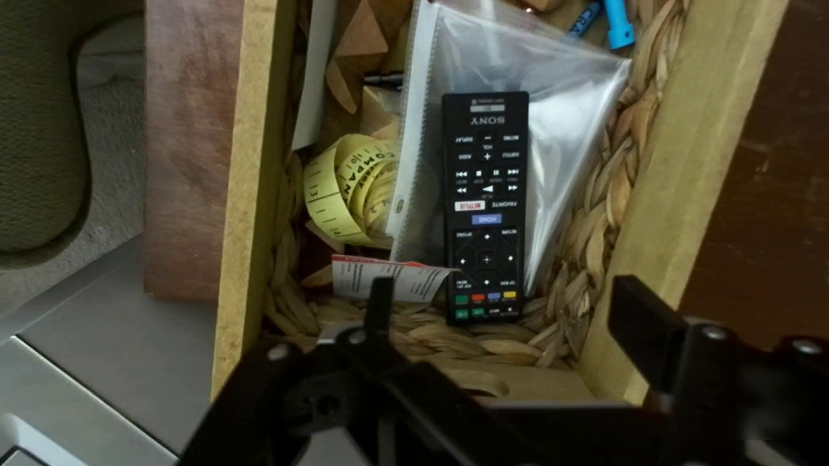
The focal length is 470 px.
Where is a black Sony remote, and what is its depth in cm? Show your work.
Location: (484, 117)
Opposite edges: (485, 93), (485, 320)
Size in the image = 320 - 93 = 227 px
Actual size ≈ 12.6 cm
Distance = focal length × actual size / size in the image = 470 × 12.6 / 227 = 26.1 cm
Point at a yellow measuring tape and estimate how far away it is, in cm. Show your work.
Location: (350, 175)
Opposite edges: (345, 242), (353, 135)
Size in the image = √((353 - 345)² + (242 - 135)²) = 107 px
Actual size ≈ 5.7 cm
Distance = focal length × actual size / size in the image = 470 × 5.7 / 107 = 25.0 cm
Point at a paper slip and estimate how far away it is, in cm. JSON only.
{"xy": [418, 279], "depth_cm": 25.0}
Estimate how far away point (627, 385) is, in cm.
21.0
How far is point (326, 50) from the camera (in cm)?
24.4
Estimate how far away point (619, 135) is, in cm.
25.2
